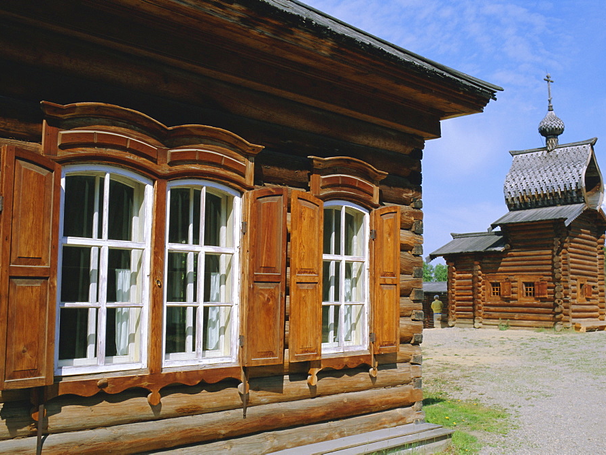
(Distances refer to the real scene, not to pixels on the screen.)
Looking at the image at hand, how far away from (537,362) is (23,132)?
13.5m

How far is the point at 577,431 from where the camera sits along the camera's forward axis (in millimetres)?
7446

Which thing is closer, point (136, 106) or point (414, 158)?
point (136, 106)

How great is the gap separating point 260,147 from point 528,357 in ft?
42.4

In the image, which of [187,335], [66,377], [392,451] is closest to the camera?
[66,377]

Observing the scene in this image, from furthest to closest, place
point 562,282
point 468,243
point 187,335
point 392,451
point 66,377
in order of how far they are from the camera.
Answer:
point 468,243, point 562,282, point 392,451, point 187,335, point 66,377

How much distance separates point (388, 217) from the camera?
20.6 feet

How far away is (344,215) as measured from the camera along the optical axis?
20.0 feet

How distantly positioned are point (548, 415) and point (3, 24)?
27.4 feet

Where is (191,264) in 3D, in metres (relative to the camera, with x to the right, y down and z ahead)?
(-0.96, 0.32, 4.92)

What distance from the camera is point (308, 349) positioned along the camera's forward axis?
544 centimetres

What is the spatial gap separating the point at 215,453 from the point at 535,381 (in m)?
8.77

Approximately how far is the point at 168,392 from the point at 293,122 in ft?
9.27

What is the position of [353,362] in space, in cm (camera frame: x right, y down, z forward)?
(53, 141, 591)

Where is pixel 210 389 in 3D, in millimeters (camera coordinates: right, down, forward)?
(-795, 1387, 4899)

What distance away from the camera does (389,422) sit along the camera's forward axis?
20.6 feet

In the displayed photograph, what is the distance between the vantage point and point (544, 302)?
77.9 ft

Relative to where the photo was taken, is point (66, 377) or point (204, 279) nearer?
point (66, 377)

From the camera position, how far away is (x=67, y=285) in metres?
4.42

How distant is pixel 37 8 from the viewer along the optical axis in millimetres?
4208

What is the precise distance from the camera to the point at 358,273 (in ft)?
20.5

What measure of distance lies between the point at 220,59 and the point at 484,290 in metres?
23.5
